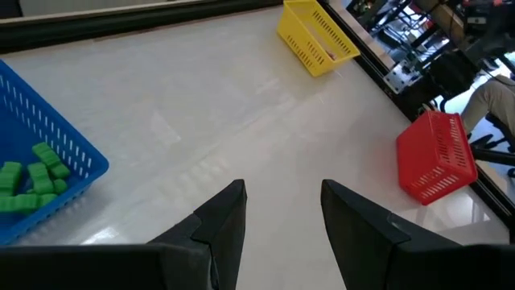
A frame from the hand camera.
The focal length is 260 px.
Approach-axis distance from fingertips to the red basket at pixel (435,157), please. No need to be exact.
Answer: The red basket at pixel (435,157) is 29cm ahead.
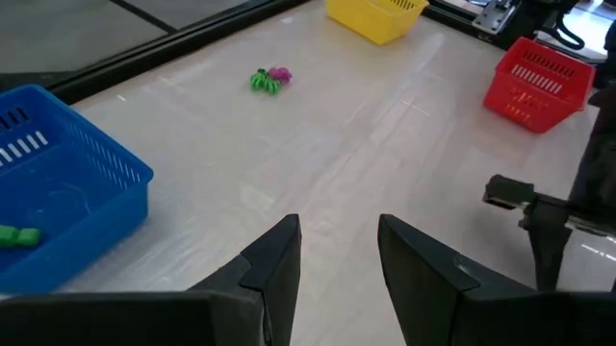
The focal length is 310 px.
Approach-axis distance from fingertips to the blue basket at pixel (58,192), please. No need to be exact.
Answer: The blue basket at pixel (58,192) is 16cm ahead.
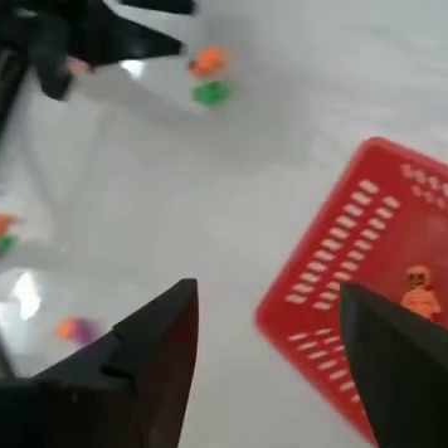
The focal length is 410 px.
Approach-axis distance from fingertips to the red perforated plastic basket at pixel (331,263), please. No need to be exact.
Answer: The red perforated plastic basket at pixel (331,263) is 10cm ahead.
